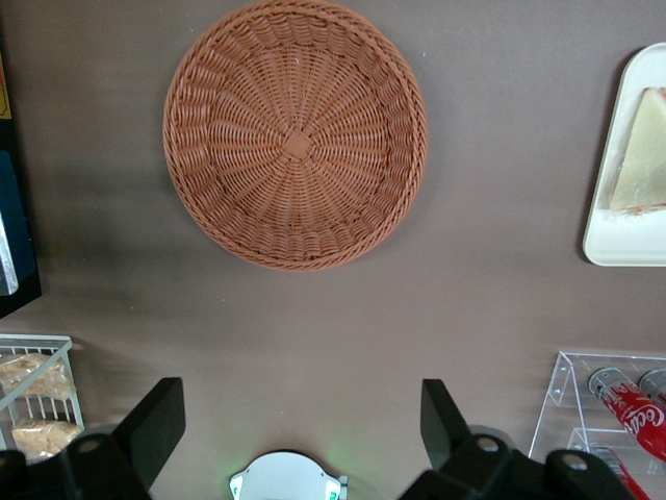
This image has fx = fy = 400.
[request] i need the depth for the point at [240, 40]
[reply] 43.1 cm
[request] depth check: the point at [248, 448] beyond the point at [430, 413]?
[reply] yes
[request] If you stretched a string from the point at [248, 448] straight to the point at [519, 25], how long would it be?
[reply] 71.5 cm
[request] What's the distance from my viewpoint to the point at [105, 326]?
[reply] 59.7 cm
[request] Which sits closer to the camera, the point at [169, 314] or the point at [519, 25], in this frame?
[reply] the point at [519, 25]
[request] Can you measure the point at [441, 289] to the point at [430, 413]?
[reply] 44.7 cm
[request] How far does the camera sit from the point at [441, 289]?
[reply] 56.4 cm
